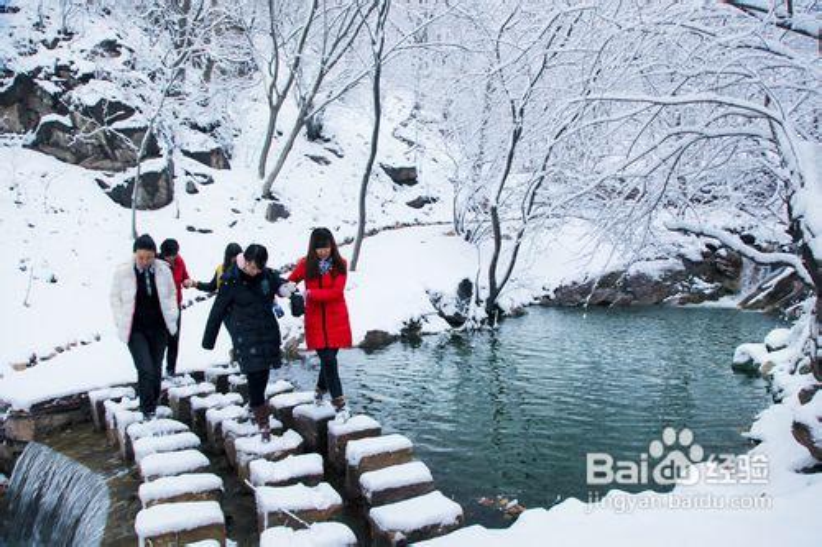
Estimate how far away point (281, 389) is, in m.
7.36
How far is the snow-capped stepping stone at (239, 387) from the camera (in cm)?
782.4
